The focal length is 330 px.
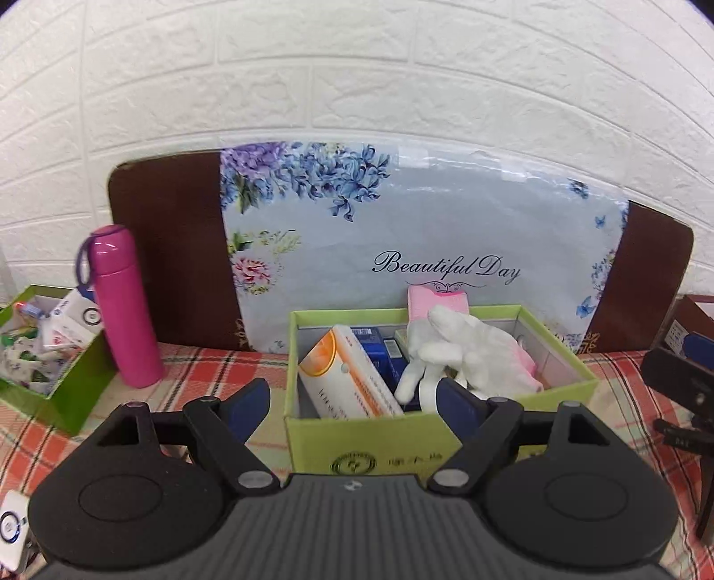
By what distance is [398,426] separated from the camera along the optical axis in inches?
8.63

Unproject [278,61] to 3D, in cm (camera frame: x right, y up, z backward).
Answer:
(-7.4, 23.7, -25.8)

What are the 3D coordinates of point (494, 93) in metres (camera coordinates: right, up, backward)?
(0.146, 0.215, -0.271)

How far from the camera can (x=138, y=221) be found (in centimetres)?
33.2

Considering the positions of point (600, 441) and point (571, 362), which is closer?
point (600, 441)

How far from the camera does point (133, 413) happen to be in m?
0.078

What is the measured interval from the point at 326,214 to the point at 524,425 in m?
0.280

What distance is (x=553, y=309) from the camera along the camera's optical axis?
0.386 m

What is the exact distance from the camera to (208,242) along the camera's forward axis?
0.341 m

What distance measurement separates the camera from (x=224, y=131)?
29.8 cm

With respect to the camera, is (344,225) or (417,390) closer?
(417,390)

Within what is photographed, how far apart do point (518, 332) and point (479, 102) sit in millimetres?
275

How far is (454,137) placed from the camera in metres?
0.302

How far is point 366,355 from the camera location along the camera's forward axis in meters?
0.287

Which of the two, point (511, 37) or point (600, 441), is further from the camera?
point (511, 37)

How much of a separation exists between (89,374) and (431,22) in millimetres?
544

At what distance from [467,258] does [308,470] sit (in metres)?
0.268

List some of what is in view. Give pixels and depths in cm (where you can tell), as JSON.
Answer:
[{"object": "brown box", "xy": [696, 321]}, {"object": "pink bottle", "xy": [125, 304], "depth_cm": 30.9}, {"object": "light green cardboard box", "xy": [446, 440]}]
